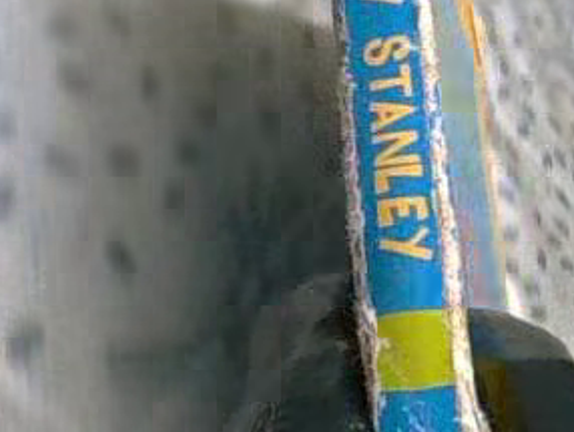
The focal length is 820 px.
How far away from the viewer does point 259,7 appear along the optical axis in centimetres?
20.3

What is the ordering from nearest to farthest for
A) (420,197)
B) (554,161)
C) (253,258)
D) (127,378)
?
(420,197), (127,378), (253,258), (554,161)

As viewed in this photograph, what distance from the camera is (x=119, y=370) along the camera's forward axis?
130 mm

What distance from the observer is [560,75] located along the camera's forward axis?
0.974ft

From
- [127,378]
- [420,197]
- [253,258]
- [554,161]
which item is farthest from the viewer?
[554,161]

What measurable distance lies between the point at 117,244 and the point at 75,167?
0.051ft

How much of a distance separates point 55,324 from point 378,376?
7.5 cm

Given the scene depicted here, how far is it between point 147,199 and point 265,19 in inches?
2.80

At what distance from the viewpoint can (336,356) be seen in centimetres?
7.2

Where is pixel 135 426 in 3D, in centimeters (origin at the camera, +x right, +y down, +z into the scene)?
(-2.3, 3.3, 12.6)

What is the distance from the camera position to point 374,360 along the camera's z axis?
0.219 feet

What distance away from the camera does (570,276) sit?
0.231 meters

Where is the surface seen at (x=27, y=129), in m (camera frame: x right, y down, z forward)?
(-0.044, -0.014, 0.143)

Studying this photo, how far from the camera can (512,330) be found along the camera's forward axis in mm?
76

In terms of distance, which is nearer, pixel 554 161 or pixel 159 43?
pixel 159 43

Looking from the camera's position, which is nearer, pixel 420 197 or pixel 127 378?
pixel 420 197

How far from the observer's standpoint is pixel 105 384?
5.00 inches

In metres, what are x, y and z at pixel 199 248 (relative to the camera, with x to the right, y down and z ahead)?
(-0.016, 0.006, 0.152)

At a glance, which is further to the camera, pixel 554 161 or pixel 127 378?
pixel 554 161

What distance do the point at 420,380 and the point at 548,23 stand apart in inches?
10.95

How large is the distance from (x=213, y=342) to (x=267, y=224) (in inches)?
1.27

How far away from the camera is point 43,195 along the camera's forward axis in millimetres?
138

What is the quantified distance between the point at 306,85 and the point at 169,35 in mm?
35
